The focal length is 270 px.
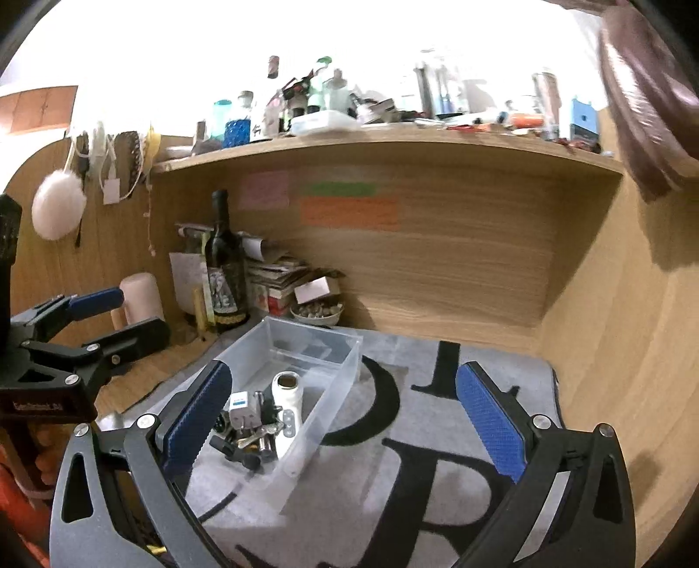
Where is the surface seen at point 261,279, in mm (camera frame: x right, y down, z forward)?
(-158, -20, 505)

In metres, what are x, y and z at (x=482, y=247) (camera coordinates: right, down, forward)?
(0.262, -0.080, 0.454)

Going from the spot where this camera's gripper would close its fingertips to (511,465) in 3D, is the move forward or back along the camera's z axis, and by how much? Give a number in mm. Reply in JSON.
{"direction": "back", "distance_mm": 72}

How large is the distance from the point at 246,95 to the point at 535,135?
432 mm

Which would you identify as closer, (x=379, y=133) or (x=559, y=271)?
(x=379, y=133)

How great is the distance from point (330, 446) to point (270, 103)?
48.1 cm

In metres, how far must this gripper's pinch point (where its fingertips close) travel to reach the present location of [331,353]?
0.279

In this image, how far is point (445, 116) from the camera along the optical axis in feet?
0.993

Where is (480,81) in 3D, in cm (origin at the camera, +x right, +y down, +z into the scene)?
(26.8, -40.5, 35.4)

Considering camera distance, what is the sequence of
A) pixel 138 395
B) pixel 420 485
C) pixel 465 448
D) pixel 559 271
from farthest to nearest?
1. pixel 559 271
2. pixel 138 395
3. pixel 465 448
4. pixel 420 485

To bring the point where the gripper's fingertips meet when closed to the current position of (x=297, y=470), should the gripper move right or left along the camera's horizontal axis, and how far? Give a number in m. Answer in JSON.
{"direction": "left", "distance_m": 0.046}

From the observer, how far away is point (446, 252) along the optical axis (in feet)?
1.588

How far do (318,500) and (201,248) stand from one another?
0.523m

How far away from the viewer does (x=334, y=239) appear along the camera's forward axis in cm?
55.7

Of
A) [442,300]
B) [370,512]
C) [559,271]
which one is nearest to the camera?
[370,512]

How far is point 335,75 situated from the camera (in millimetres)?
338

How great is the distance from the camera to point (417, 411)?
33.1cm

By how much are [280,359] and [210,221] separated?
420 mm

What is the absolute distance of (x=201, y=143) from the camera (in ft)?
1.227

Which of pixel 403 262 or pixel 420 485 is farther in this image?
pixel 403 262

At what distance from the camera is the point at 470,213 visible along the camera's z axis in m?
0.443

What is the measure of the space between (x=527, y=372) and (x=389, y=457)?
0.903 feet

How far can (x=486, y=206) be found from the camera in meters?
0.427

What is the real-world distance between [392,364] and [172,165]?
52.8 centimetres

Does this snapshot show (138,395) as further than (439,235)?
No

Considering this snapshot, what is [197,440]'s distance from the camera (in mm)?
71

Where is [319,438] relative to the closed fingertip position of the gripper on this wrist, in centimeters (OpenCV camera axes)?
(-2.8, 13.5, 14.7)
